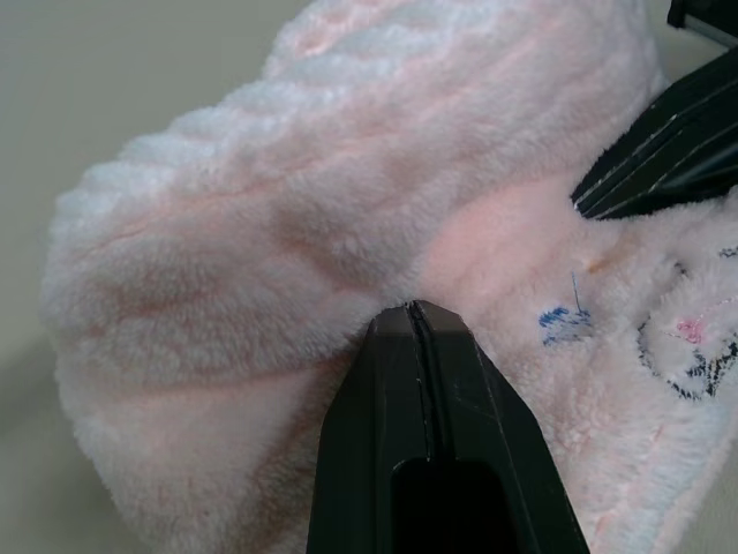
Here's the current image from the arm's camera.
The point at x=637, y=128 is at a depth of 109 mm.
A string stretched from the point at x=637, y=128 to the towel at pixel x=347, y=173 would measure 78 mm.
The depth of the towel at pixel x=347, y=173 is 78 mm.
From the viewpoint of this photo, the point at x=710, y=305 is 90 mm away.
